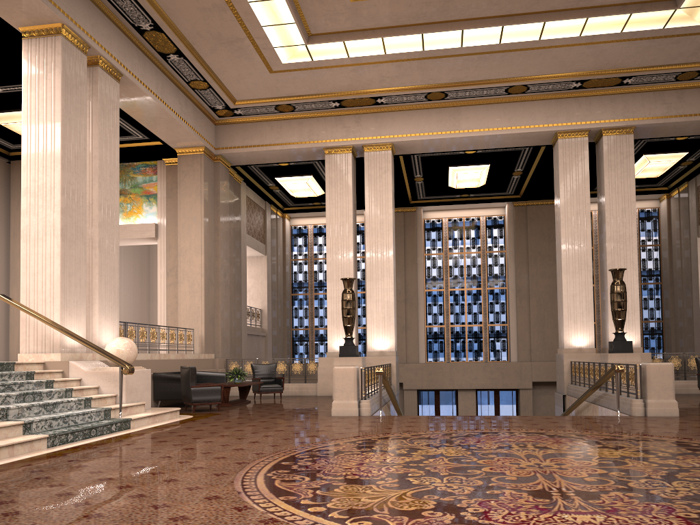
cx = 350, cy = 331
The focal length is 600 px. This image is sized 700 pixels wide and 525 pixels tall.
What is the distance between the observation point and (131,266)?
22.7 meters

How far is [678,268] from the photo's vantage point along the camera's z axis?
65.4 feet

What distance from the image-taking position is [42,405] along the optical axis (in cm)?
753

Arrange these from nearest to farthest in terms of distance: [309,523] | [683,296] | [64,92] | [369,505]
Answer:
[309,523]
[369,505]
[64,92]
[683,296]

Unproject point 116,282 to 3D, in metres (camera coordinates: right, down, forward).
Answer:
(-4.31, -0.90, 11.11)

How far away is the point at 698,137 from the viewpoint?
15559 mm

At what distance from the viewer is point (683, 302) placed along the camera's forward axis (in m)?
19.7

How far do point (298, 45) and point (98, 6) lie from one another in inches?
148

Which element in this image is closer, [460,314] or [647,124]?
[647,124]

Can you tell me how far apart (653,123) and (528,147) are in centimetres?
291

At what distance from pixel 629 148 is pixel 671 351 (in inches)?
349

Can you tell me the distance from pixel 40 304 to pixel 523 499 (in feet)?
27.2

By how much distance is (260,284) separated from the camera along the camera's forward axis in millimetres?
20647

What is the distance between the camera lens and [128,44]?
37.8 ft

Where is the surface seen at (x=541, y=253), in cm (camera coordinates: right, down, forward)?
(670, -272, 2111)

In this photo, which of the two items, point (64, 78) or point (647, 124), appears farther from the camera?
point (647, 124)

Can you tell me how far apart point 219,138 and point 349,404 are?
933cm

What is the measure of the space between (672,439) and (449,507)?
4.16 m

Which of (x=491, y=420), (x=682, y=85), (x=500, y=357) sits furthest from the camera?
(x=500, y=357)

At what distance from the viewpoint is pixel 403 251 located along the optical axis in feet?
71.7

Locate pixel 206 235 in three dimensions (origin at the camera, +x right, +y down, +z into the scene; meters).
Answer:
(-3.67, -2.46, 15.43)

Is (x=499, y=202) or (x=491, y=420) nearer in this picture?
(x=491, y=420)

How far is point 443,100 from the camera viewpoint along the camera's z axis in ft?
48.5
